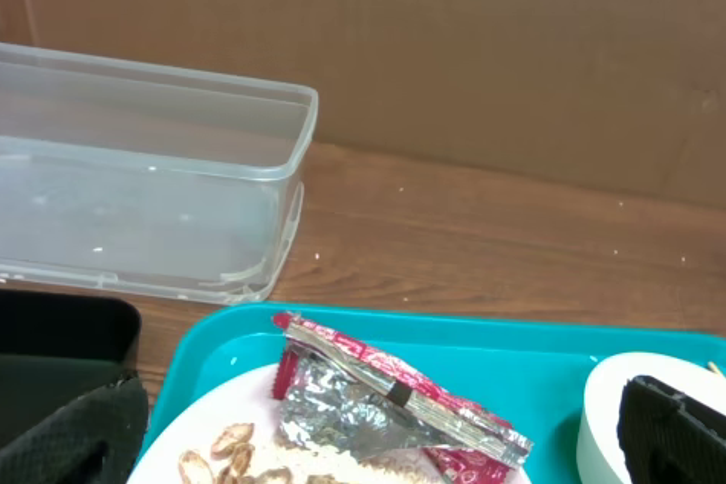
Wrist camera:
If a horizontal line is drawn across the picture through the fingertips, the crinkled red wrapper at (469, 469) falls below it.
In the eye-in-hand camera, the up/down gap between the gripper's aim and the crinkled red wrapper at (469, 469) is 14.2 cm down.
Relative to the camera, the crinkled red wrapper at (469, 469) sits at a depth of 23.9 cm.
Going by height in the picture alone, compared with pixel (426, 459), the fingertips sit higher.
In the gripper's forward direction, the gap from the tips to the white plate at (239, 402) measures 12.2 cm.
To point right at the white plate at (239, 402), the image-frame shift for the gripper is down.
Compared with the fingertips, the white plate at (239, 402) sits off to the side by 7.7 cm left.
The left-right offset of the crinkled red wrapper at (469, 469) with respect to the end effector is 4.2 cm right.
